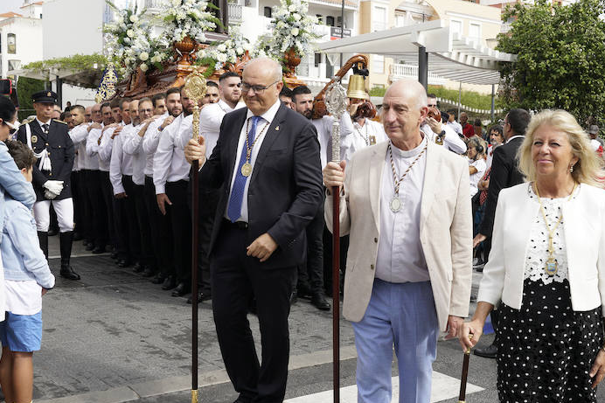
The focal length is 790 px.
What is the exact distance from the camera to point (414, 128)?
163 inches

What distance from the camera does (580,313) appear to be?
332 cm

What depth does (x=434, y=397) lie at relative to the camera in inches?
222

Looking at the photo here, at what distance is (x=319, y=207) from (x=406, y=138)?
89 cm

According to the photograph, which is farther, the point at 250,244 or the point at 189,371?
the point at 189,371

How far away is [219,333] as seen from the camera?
5040mm

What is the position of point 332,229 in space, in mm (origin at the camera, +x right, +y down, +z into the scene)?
(177, 160, 4532)

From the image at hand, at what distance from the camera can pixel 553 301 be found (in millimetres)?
3324

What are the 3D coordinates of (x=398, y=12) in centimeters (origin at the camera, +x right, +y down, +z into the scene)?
(745, -1464, 6087)

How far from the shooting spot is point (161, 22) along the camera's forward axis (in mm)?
12988

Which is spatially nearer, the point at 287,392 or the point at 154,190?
the point at 287,392

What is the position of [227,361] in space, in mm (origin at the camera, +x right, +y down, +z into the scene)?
(-461, 1005, 5050)

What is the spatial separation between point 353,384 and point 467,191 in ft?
7.83

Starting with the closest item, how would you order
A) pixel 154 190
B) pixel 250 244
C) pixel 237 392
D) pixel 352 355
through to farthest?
1. pixel 250 244
2. pixel 237 392
3. pixel 352 355
4. pixel 154 190

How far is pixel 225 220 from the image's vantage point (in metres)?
5.01

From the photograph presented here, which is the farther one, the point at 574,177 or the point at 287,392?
the point at 287,392

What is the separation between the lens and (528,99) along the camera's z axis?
102 ft

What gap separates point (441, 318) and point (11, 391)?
270 cm

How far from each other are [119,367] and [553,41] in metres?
27.1

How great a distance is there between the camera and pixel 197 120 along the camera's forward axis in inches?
206

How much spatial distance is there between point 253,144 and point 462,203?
1482 mm

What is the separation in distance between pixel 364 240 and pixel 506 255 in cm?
95

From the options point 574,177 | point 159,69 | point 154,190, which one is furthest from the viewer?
point 159,69
